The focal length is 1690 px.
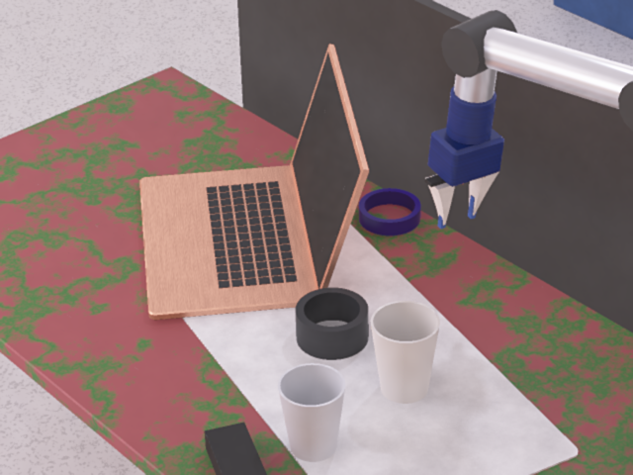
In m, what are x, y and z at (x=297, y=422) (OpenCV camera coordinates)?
(-0.023, 0.224, 2.048)

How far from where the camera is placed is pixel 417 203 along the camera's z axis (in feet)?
8.277

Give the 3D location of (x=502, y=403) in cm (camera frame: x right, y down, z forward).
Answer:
(24.0, 21.3, 217.5)

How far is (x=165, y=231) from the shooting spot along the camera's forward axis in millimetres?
2493

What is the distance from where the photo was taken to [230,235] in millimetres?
2479

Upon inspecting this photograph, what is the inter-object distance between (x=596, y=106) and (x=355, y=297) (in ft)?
1.487

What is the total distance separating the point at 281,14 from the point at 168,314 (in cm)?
76.9

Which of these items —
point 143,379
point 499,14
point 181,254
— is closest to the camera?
point 499,14

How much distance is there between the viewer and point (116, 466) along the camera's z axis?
9.943ft

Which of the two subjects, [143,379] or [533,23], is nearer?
[143,379]

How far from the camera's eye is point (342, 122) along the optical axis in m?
2.375

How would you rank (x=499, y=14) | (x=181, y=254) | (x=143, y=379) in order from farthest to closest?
(x=181, y=254) → (x=143, y=379) → (x=499, y=14)

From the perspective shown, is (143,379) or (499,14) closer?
(499,14)

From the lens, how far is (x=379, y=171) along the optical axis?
9.415 ft

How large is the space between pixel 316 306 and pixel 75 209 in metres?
0.474

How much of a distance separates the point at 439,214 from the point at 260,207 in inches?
15.84

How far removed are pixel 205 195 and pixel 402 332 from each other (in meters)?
0.503

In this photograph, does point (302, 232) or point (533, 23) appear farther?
point (533, 23)

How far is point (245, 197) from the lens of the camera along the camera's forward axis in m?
2.563

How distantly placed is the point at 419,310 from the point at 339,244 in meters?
0.181

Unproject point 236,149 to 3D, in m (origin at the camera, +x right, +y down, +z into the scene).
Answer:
(-0.127, -0.140, 2.704)

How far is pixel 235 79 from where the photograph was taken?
4.184 metres

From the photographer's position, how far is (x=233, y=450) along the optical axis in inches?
81.45
